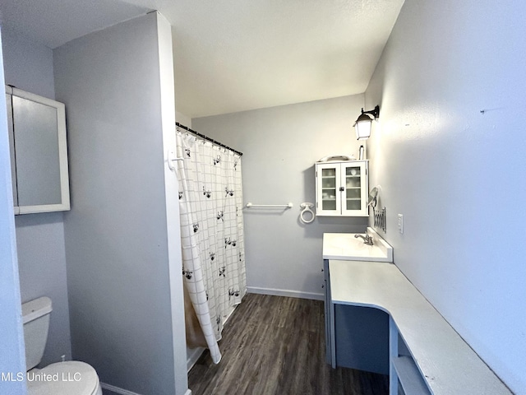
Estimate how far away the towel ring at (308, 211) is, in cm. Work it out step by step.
Edges: (307, 202), (307, 224)
Real span ≈ 28.6 cm
Span in the image = 224 - 202 = 22 px
Focal length ≈ 200 px
Depth = focal length × real span / span in the image = 200 × 28.6 / 22 = 260.0 cm
